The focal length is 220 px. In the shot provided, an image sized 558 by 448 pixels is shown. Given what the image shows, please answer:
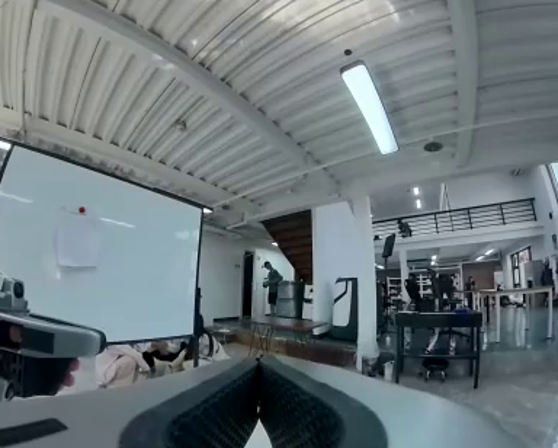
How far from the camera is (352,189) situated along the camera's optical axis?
3557 mm

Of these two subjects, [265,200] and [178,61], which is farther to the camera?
[265,200]

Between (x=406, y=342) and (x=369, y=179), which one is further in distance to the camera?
(x=369, y=179)

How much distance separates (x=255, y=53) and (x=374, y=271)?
302.2 cm

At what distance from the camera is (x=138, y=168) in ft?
9.387

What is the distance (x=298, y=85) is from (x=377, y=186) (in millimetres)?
2063

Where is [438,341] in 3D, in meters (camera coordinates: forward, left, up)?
(2.369, -2.168, -1.496)

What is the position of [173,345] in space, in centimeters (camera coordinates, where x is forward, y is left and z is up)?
(220.5, 125.2, -143.8)

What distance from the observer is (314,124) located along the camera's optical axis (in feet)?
7.914

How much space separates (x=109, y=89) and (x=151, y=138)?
2.830 feet

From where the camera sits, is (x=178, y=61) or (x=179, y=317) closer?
(x=179, y=317)

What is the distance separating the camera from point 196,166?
319.1cm

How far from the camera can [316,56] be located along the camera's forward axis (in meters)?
1.597

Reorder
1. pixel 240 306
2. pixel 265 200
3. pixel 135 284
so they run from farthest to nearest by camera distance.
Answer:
pixel 240 306
pixel 265 200
pixel 135 284

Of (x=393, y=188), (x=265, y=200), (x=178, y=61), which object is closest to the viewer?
(x=178, y=61)

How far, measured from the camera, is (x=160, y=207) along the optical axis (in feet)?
4.170

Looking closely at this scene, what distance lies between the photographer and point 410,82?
173.6 cm

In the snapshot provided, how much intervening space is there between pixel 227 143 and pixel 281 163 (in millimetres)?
863

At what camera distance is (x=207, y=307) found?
4.850 meters

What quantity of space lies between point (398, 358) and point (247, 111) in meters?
3.355

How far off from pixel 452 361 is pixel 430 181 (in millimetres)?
2535

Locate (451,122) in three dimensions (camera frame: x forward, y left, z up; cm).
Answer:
(213.5, -198.9, 120.1)

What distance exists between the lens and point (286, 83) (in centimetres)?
188.1
